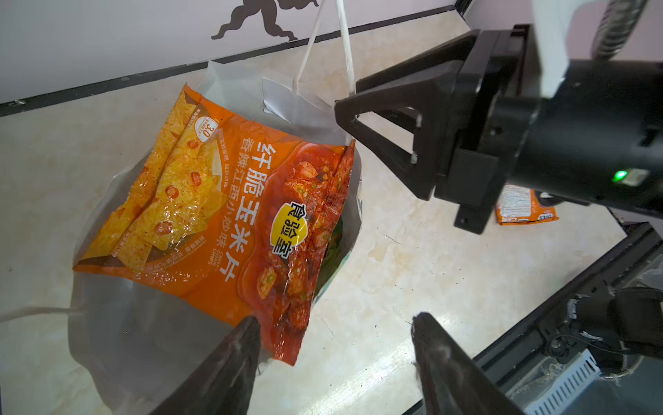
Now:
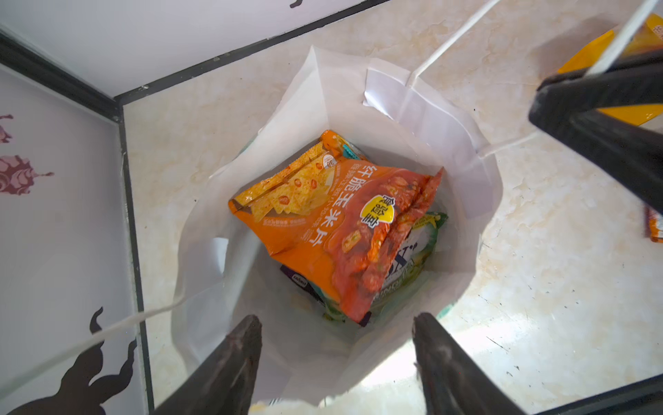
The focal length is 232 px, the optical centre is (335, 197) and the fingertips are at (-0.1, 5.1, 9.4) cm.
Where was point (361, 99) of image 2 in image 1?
[262, 106]
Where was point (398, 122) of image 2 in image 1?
[294, 124]
